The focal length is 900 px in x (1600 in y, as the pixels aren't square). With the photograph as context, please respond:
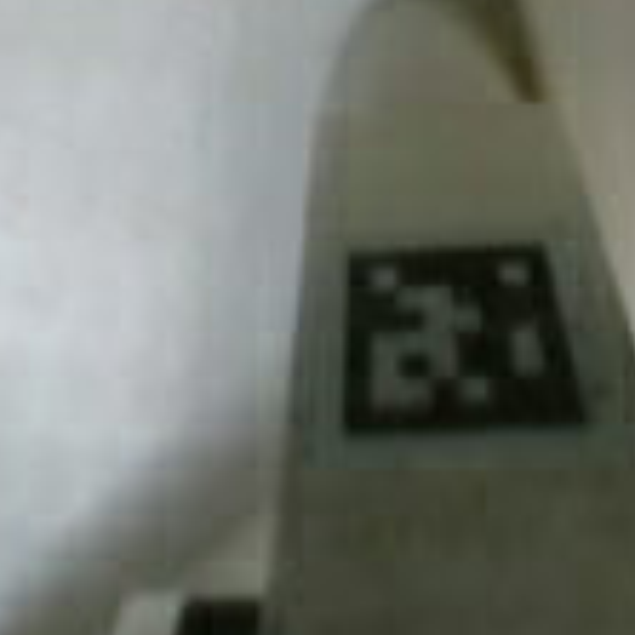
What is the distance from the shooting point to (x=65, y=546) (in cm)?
15.5

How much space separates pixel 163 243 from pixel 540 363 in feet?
0.273

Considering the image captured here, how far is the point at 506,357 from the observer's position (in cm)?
7.1

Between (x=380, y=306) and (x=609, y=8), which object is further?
(x=609, y=8)

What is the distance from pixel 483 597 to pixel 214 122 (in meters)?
0.087

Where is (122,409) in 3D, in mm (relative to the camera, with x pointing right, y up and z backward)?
(-31, -8, -149)

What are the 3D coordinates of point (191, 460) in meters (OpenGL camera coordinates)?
(-0.020, -0.013, -0.151)

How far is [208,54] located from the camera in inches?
5.32

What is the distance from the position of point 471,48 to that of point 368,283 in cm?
5.3

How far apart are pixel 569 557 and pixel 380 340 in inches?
0.78

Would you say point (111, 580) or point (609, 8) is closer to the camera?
point (609, 8)

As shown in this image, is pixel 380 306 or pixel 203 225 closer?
pixel 380 306

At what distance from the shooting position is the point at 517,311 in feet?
0.244

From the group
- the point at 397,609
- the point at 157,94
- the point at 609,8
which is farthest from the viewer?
the point at 157,94

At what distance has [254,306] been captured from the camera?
0.145 m

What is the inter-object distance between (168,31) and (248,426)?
38 mm

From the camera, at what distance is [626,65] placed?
108 mm

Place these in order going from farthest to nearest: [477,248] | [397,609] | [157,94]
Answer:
[157,94] → [477,248] → [397,609]

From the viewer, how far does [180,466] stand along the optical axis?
152 mm

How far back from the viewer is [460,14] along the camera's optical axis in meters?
0.129

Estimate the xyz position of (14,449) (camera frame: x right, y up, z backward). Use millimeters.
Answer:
(-48, -11, -151)

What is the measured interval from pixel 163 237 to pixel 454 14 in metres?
0.049

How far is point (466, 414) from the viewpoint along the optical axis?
0.224 feet
